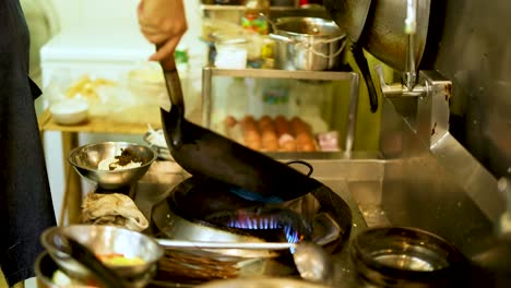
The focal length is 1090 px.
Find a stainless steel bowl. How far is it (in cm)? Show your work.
Location: (109, 151)
Endpoints: (69, 162), (152, 163)
Apparent size = sqrt((152 - 69)^2 + (163 - 162)^2) = 83 px
True size ≈ 17.8 cm
Distance = focal length * true size / apparent size = 1090 * 17.8 / 83 = 233.8 cm
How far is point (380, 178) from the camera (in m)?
2.46
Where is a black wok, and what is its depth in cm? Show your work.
Location: (226, 154)
Endpoints: (161, 110), (295, 198)
Apparent size = sqrt((295 - 161)^2 + (198 - 110)^2) = 160 px
True size ≈ 31.0 cm
Distance = focal length * true size / apparent size = 1090 * 31.0 / 160 = 211.2 cm
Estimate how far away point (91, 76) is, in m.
3.71
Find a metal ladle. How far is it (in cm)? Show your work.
Location: (300, 254)
Endpoints: (156, 239), (331, 265)
Apparent size = sqrt((331 - 156)^2 + (265 - 239)^2) = 177 px
True size ≈ 31.3 cm
Distance = focal length * true size / apparent size = 1090 * 31.3 / 177 = 192.8 cm
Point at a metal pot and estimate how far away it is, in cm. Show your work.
Location: (307, 44)
Endpoints: (270, 36), (343, 45)
Apparent size = sqrt((343 - 270)^2 + (45 - 36)^2) = 74 px
True size ≈ 20.5 cm
Distance = focal length * true size / apparent size = 1090 * 20.5 / 74 = 302.0 cm
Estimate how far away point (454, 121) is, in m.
2.16
